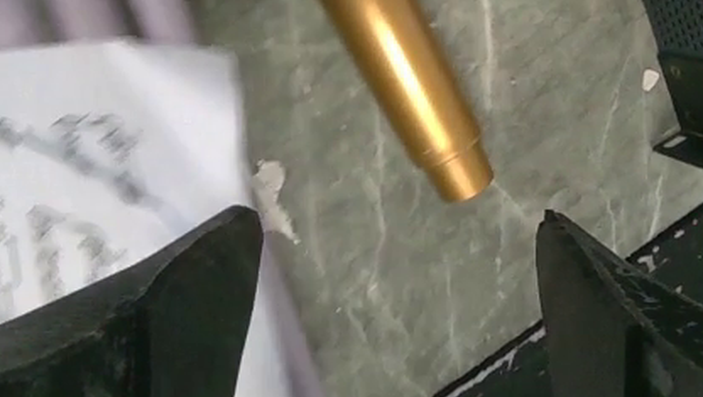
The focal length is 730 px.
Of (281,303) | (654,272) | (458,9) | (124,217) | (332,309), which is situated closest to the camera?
(124,217)

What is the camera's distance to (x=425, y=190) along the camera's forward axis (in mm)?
309

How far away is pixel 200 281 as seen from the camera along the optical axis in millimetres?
113

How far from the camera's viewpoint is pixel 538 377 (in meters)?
0.350

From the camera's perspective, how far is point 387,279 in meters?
0.317

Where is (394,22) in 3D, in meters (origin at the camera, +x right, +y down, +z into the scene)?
(0.016, -0.062, 0.254)

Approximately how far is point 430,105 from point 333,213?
64 millimetres

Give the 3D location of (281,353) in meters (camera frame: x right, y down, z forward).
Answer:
(-0.020, 0.046, 0.229)

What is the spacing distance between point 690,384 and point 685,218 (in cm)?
31.4

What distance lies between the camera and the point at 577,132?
1.045 ft

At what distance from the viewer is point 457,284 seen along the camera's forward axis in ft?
1.070

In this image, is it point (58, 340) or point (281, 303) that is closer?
point (58, 340)

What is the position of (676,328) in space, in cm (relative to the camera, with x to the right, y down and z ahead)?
(3.8, 1.5, 8.4)

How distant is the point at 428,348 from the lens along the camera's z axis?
0.332 m

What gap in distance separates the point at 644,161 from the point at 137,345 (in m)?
0.293

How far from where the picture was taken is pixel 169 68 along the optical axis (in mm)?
170

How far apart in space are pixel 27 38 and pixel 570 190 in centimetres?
22.8

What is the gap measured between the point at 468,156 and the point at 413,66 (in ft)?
0.142

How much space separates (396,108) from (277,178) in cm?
5.6

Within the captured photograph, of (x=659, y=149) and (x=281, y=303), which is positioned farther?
(x=659, y=149)

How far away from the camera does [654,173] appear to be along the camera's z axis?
33.5 centimetres

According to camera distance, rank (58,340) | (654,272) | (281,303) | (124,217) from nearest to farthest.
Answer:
(58,340), (124,217), (281,303), (654,272)

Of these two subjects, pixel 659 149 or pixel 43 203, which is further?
pixel 659 149
